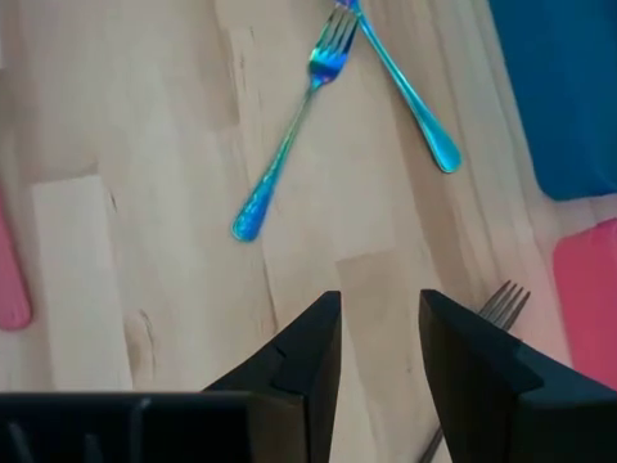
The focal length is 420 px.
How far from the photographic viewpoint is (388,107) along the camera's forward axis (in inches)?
11.94

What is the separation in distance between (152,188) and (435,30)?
9.47 inches

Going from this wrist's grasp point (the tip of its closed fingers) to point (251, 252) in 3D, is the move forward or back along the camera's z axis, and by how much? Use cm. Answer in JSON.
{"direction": "forward", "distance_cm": 17.1}

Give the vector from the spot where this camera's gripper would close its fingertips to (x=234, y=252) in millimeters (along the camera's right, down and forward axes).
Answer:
(-68, -5, 170)

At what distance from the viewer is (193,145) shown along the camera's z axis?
0.286 m

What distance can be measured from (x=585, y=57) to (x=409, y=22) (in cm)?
15.4

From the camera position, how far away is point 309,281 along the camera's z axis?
0.915 feet

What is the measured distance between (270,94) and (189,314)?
15.8 centimetres

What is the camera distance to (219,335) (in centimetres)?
26.9

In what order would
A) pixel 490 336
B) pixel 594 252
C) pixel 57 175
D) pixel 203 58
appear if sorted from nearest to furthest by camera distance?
pixel 490 336
pixel 594 252
pixel 57 175
pixel 203 58

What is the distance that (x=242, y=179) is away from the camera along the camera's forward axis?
28.5 cm

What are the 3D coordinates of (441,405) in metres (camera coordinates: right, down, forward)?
(0.028, 0.037, 0.085)

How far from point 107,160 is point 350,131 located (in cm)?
16.2

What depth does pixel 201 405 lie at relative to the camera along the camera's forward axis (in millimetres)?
35

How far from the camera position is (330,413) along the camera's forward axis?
0.081 meters

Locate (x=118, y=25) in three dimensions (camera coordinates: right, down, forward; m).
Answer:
(-0.127, -0.140, 0.293)

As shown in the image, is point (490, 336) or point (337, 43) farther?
point (337, 43)

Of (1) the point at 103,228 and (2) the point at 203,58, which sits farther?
(2) the point at 203,58

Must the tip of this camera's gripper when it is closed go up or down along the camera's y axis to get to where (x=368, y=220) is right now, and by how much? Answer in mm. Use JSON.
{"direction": "up", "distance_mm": 27}

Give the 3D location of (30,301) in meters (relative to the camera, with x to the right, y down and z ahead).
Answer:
(-0.165, 0.042, 0.262)

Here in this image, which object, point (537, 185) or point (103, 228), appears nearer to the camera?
point (103, 228)

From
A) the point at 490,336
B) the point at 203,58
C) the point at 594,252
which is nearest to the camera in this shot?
the point at 490,336

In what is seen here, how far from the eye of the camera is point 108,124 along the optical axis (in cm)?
28.3

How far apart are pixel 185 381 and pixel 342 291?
4.43 inches

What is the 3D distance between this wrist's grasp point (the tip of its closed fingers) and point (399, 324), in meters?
0.183

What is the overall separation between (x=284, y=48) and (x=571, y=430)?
0.998ft

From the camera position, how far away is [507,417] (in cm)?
5.9
